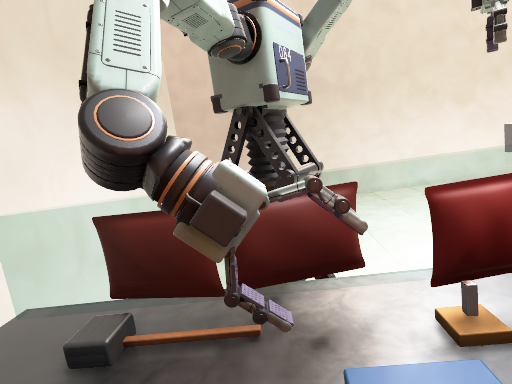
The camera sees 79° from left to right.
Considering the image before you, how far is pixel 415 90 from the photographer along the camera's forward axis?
16.006 ft

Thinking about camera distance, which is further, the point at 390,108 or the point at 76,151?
the point at 390,108

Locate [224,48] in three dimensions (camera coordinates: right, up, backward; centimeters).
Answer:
(-7.3, 33.4, -72.3)

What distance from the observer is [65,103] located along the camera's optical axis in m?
1.833

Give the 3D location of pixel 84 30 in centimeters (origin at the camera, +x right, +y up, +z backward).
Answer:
(-117.0, 110.2, -212.3)

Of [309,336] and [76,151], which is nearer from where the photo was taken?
[309,336]

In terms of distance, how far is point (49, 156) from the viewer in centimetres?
165.2

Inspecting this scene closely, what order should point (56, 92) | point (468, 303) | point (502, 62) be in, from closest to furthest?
point (468, 303) < point (56, 92) < point (502, 62)

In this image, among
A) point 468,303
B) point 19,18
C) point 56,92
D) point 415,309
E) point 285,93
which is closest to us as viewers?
point 468,303

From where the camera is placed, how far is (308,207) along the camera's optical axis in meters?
0.553

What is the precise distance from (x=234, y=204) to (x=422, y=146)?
5515mm

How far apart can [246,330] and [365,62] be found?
5.206 metres

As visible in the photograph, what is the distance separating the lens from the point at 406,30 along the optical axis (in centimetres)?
474.8

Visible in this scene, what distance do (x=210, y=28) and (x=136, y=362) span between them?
63.1 centimetres

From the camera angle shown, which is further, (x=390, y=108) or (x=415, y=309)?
(x=390, y=108)

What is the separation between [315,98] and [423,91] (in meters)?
1.672

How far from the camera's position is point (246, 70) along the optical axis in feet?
2.724

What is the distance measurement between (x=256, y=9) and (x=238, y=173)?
2.248 feet

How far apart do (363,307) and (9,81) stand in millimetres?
1783

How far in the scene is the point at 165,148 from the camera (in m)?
0.261

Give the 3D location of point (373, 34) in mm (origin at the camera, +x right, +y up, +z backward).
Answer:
(1810, 2427, -4792)

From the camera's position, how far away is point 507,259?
47.9cm

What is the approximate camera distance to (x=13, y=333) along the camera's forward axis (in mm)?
646
